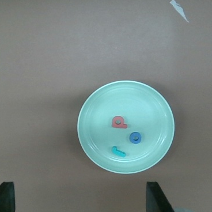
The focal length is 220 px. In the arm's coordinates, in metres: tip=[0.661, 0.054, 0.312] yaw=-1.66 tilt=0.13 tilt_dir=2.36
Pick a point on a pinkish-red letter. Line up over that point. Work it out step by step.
Pinkish-red letter: pixel (119, 122)
Where the gripper would land: (102, 104)
Error right in the image ≈ 0.036 m
Error up in the image ≈ -0.041 m
Image right, in the arm's axes = (cos(yaw), sin(yaw)) = (cos(-1.66), sin(-1.66)) = (-0.089, -0.996)
Image up, in the arm's axes = (-sin(yaw), cos(yaw)) = (0.996, -0.089)
Move = error right × image right + error up × image up = 0.036 × (-0.089, -0.996) + (-0.041) × (0.996, -0.089) = (-0.044, -0.032) m
New position = tip + move = (0.661, 0.054) + (-0.044, -0.032) = (0.617, 0.022) m
Distance to move = √((-0.044)² + (-0.032)²) = 0.054 m
Lined up to begin with (within 0.02 m)? 0.054 ≥ 0.02, so no
